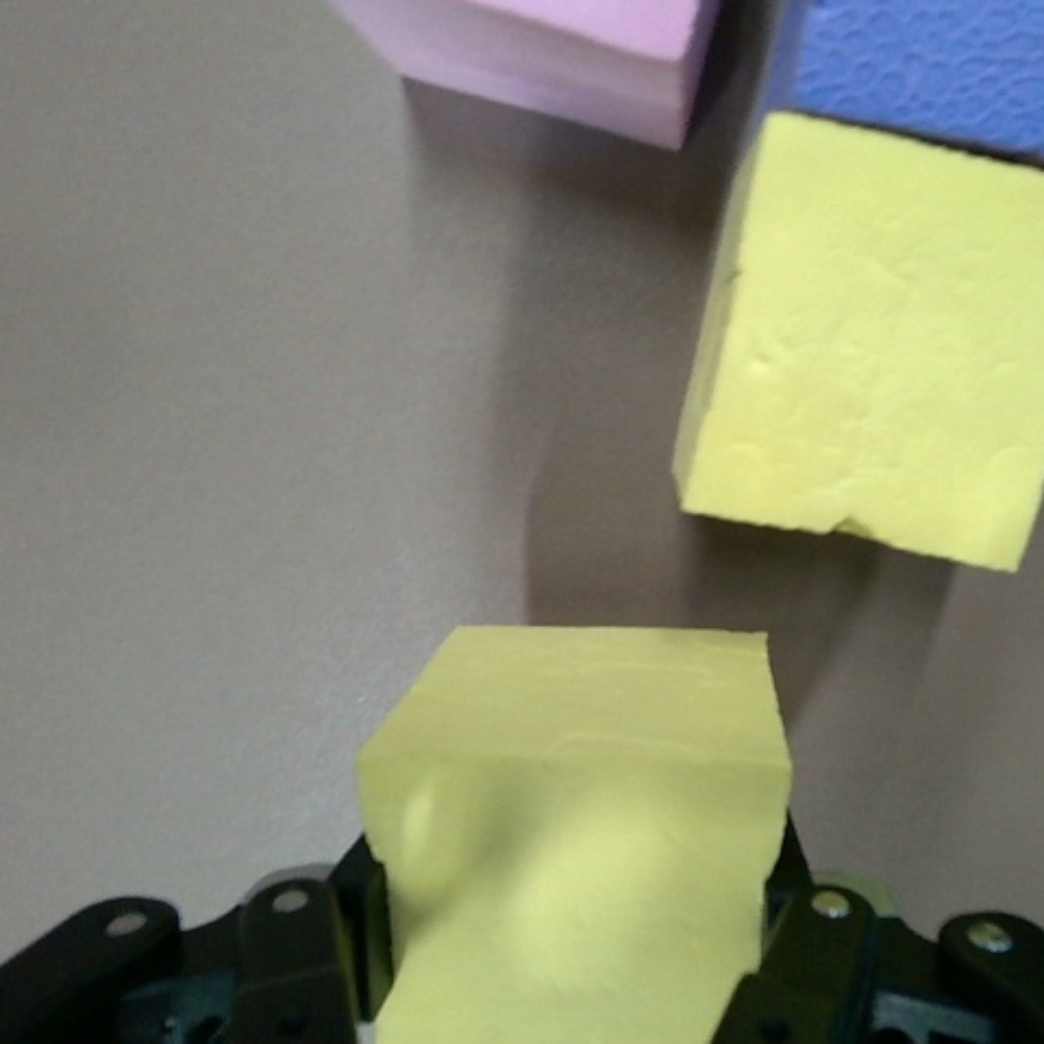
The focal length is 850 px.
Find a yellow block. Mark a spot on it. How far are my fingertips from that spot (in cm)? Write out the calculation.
Where the fingertips would meet: pixel (589, 850), depth: about 16.4 cm
Yellow block: pixel (908, 299), depth: about 13.0 cm
Ahead = object depth - fingertip depth = 13.0 - 16.4 = -3.4 cm
Right of the fingertips: about 5.1 cm
Down from the fingertips: about -9.8 cm
Distance = sqrt(ahead^2 + right^2 + down^2) = sqrt((-3.4)^2 + 5.1^2 + (-9.8)^2) = 11.6 cm
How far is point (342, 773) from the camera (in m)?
0.215
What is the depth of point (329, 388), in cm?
19.3
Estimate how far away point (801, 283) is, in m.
0.130
